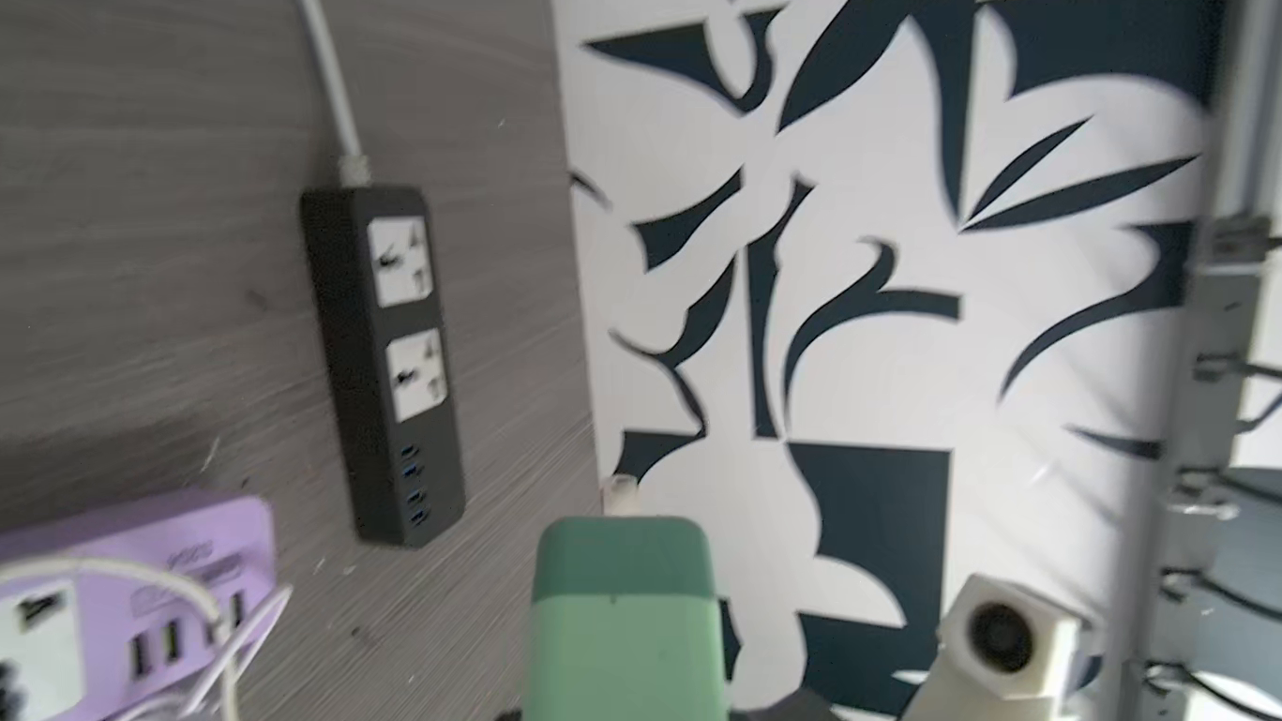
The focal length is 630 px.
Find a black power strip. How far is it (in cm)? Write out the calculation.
Pixel: (362, 223)
Endpoints: (359, 187), (421, 545)
Size in the image = sqrt((421 - 359)^2 + (545 - 187)^2) = 363 px
Physical size ≈ 15.6 cm
Depth = focal length * physical size / size in the image = 630 * 15.6 / 363 = 27.1 cm
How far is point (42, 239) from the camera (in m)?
0.19
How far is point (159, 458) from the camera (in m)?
0.22
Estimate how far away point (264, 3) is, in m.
0.26
